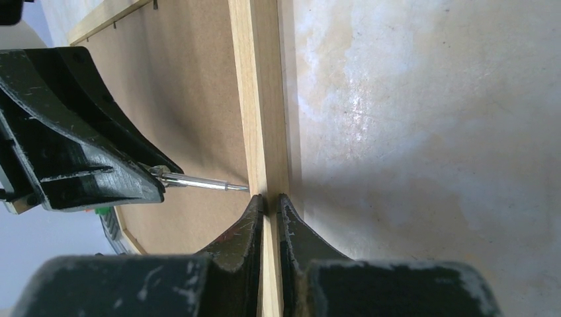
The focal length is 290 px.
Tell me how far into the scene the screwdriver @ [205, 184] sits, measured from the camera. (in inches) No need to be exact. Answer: The depth is 7 inches.
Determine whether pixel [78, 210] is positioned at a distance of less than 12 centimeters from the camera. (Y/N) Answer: N
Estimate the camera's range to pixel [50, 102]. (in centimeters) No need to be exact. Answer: Its depth is about 17 centimeters.
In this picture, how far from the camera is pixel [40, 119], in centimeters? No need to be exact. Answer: It's roughly 16 centimeters from the lens.
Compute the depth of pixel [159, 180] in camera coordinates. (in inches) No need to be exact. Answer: Around 7 inches.
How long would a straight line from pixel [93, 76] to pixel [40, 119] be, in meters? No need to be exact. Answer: Close to 0.06 meters.
